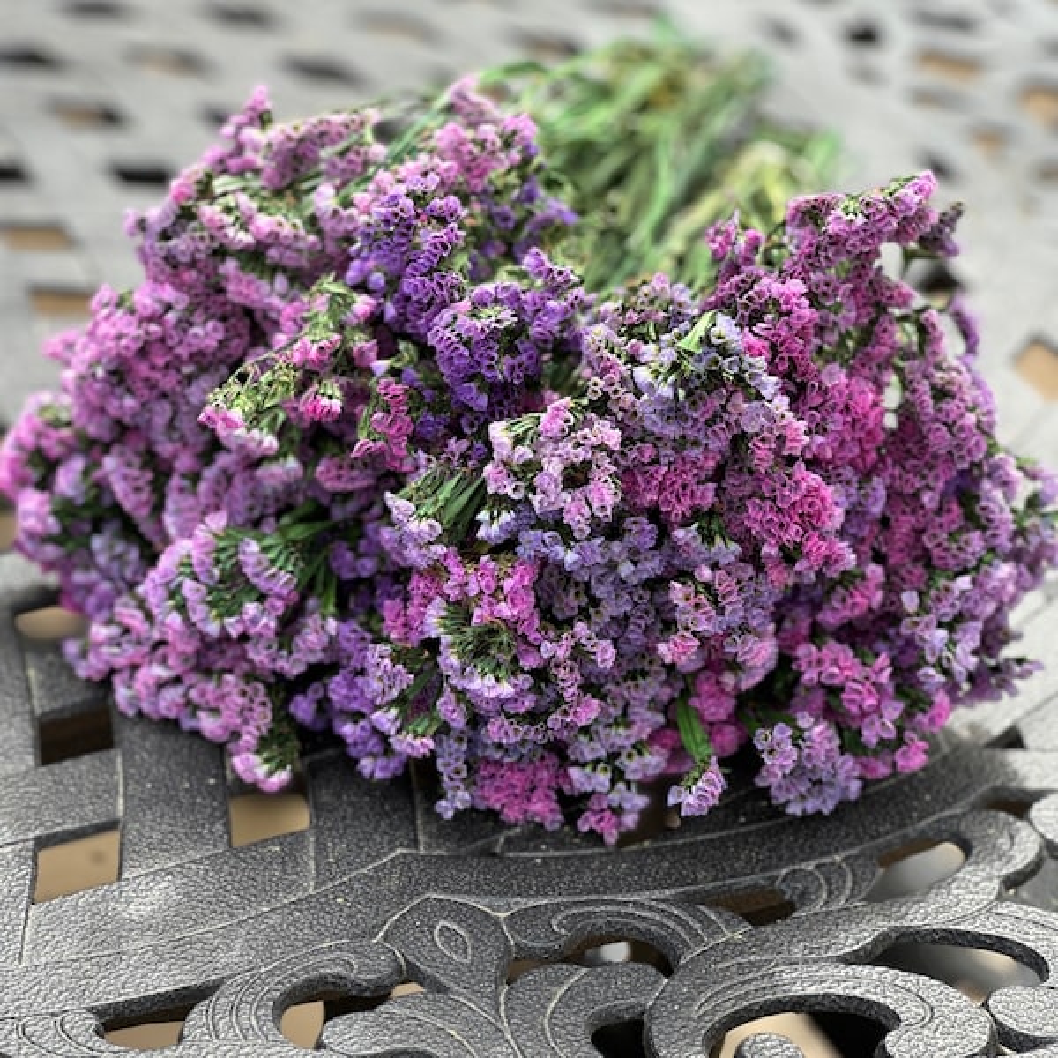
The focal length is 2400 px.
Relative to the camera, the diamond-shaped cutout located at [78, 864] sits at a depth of 65 cm.
